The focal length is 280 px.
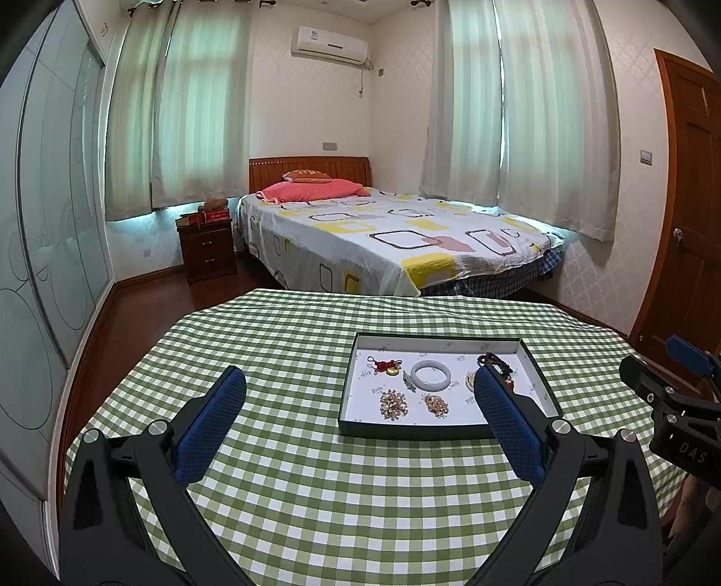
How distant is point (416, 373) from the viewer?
0.46 metres

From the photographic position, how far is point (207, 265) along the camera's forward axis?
200.4 cm

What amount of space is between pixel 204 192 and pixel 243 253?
27.14 inches

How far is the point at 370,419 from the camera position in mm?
361

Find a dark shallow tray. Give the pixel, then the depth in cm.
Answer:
(408, 432), 31.8 cm

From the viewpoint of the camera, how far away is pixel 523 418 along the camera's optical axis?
74mm

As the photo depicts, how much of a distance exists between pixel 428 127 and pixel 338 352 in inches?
88.64

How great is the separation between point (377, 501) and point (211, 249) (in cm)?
219.5

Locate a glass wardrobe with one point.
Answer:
[41, 253]

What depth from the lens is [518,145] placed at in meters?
1.49

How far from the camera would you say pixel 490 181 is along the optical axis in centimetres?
177.3

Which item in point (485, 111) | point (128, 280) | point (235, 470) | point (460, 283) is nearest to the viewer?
point (235, 470)

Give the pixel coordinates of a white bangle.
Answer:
(431, 375)

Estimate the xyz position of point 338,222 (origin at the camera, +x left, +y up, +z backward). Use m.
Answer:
(0.104, 0.311, -1.244)

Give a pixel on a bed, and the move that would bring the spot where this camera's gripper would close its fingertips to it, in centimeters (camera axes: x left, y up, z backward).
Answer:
(383, 239), offset (-8.0, 21.6, -84.4)

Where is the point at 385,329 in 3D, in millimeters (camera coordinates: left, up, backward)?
(-52, -82, -583)

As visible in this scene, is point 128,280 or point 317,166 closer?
point 128,280

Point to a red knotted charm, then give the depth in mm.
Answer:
[383,363], 466 mm

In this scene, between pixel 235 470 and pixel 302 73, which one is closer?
pixel 235 470

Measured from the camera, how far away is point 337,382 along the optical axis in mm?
433

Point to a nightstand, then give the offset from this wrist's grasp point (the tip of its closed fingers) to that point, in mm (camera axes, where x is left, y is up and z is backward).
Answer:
[207,248], offset (1219, 369, -1829)

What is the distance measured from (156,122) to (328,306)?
225.5 cm

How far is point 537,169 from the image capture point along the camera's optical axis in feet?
4.68
